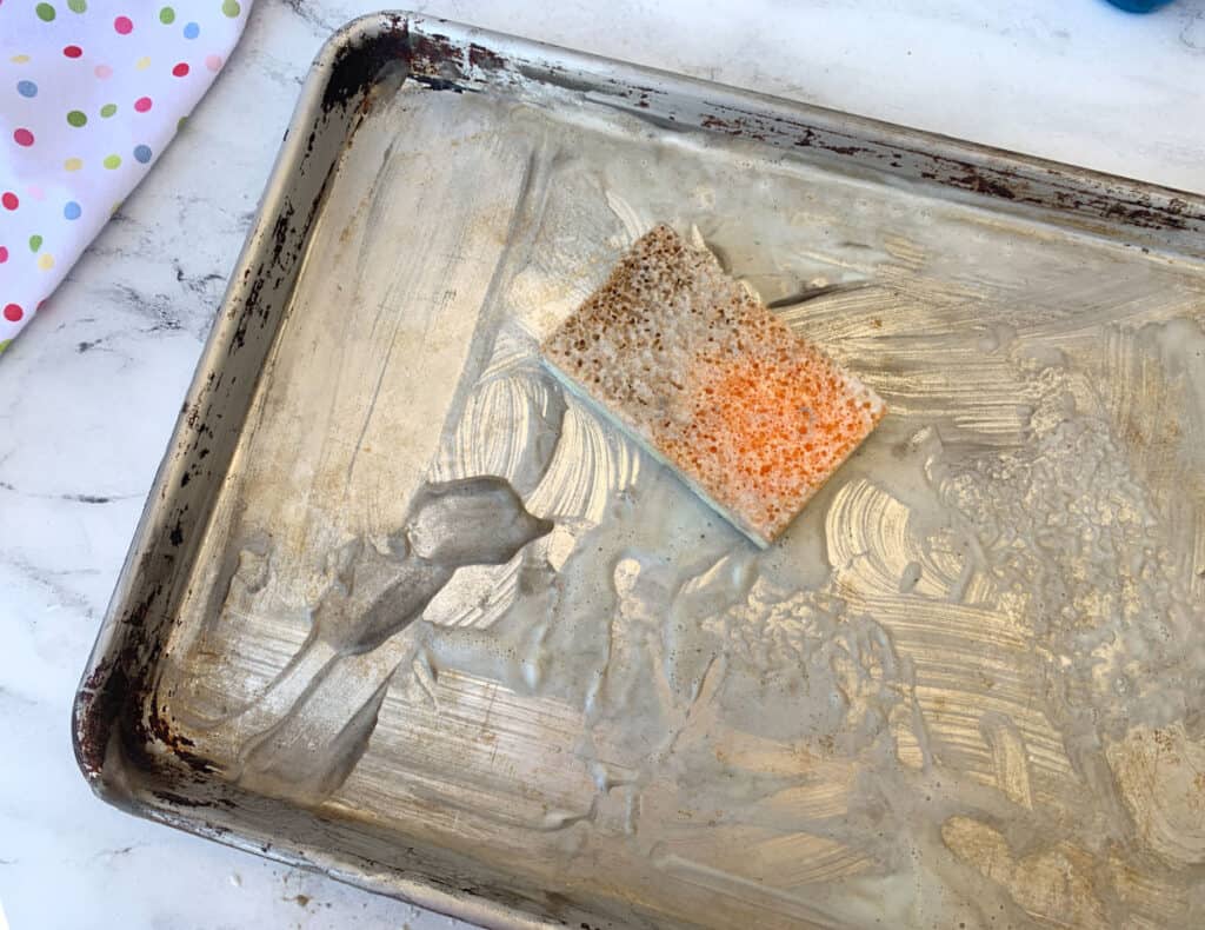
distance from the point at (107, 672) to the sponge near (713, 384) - 24cm.
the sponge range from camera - 50cm.
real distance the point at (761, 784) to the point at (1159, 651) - 15cm.
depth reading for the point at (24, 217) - 54cm.
